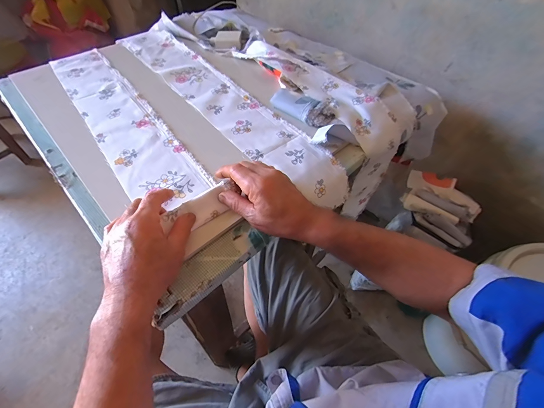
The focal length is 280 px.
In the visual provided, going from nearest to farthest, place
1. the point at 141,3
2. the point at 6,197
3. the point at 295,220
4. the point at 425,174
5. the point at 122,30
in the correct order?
the point at 295,220, the point at 425,174, the point at 6,197, the point at 141,3, the point at 122,30

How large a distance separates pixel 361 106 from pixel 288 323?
1.419 ft

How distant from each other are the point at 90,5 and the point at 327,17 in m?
1.52

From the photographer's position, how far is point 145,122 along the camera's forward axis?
494mm

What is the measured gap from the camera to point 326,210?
347mm

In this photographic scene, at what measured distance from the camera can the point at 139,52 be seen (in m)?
0.65

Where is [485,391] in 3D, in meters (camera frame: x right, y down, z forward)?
(0.180, 0.158, 0.232)

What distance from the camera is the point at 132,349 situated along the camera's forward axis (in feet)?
0.78

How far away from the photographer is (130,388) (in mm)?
228

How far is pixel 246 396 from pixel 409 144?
0.58m

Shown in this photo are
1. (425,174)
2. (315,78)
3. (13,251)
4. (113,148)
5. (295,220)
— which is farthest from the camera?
(13,251)

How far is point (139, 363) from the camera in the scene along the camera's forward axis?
0.792 ft

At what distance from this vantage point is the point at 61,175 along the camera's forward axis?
429 millimetres

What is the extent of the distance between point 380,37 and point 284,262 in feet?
2.14

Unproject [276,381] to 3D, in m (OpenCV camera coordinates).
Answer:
(0.007, 0.292, 0.452)

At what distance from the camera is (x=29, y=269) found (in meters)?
0.98

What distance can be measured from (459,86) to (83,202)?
32.75 inches

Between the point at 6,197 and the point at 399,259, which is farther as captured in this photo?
the point at 6,197

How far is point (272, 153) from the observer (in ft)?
1.51

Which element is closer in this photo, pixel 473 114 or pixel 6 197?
pixel 473 114

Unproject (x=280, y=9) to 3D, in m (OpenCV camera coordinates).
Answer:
(0.028, -0.648, 0.918)

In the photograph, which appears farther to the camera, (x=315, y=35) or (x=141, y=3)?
(x=141, y=3)

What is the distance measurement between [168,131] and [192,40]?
33.8 centimetres
